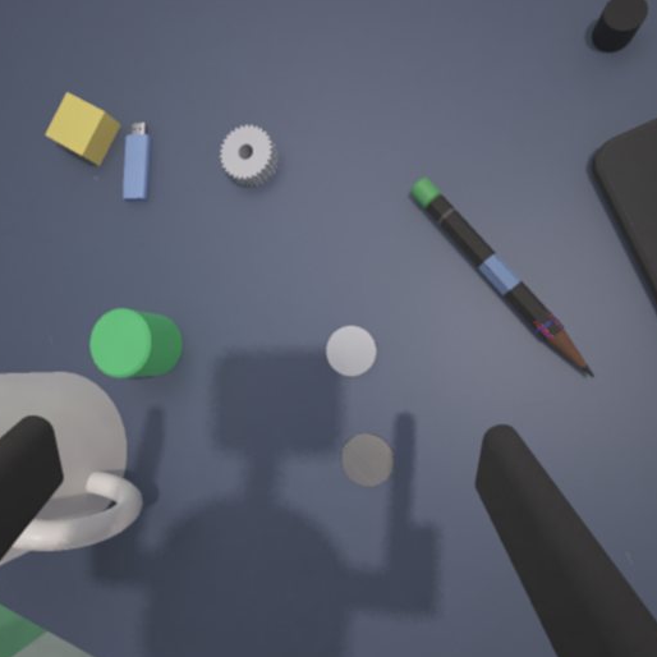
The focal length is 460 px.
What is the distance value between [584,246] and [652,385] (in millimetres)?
64

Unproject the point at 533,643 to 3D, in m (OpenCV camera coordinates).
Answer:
(0.086, 0.132, 0.192)

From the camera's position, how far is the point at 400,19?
0.223 metres

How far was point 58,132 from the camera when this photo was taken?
0.792ft

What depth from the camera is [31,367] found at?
0.821 ft

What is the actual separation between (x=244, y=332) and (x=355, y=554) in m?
0.117

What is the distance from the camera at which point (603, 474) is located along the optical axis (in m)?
0.192

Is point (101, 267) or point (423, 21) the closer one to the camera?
point (423, 21)

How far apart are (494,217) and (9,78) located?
0.939 ft

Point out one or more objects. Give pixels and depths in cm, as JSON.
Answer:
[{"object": "plug", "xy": [137, 164], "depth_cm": 24.0}, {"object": "coin", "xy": [350, 350], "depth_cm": 21.4}, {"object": "pencil", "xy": [496, 271], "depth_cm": 19.7}, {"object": "cylinder", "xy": [134, 344], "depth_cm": 20.5}, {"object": "cap", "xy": [619, 22], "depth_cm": 19.1}, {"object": "gear", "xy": [243, 150], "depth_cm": 22.7}]

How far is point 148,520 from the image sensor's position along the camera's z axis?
0.754 ft

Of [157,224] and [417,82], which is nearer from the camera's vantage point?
[417,82]

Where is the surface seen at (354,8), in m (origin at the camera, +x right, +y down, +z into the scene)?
(0.013, -0.158, 0.228)

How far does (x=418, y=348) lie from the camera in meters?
0.210

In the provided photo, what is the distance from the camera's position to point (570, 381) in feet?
0.646

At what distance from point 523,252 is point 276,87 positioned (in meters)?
0.146

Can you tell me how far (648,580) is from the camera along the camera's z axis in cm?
18.6
